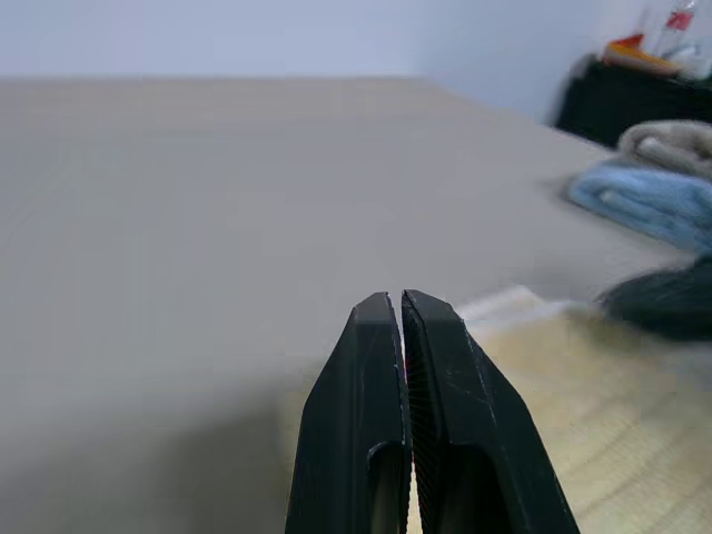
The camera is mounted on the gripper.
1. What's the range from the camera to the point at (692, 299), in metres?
roughly 0.162 metres
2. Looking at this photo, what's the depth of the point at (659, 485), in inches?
roughly 6.5 inches
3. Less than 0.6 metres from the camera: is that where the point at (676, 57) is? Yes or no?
no
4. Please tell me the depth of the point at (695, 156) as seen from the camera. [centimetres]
roughly 38.4 centimetres
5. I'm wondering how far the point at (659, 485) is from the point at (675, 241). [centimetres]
roughly 28.1 centimetres
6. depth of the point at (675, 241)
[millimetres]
roughly 372 millimetres
